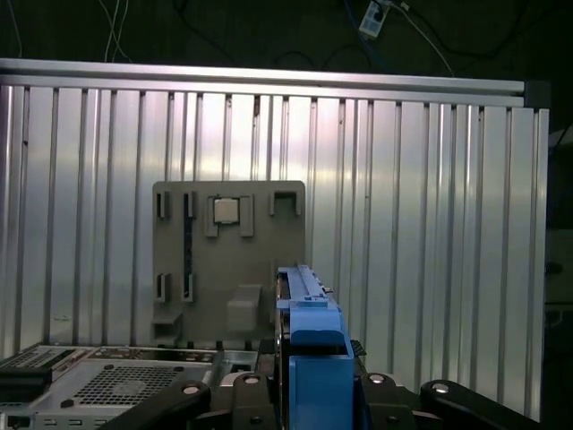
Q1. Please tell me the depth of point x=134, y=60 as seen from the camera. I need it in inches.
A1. around 52.2 inches

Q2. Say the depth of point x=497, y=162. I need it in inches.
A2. around 19.9 inches

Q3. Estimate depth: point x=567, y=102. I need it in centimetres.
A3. around 137.7 centimetres

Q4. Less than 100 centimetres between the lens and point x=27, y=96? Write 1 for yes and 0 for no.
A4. 1

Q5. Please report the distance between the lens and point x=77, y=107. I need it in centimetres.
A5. around 49.0 centimetres

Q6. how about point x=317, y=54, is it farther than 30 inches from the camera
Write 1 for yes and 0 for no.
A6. 1

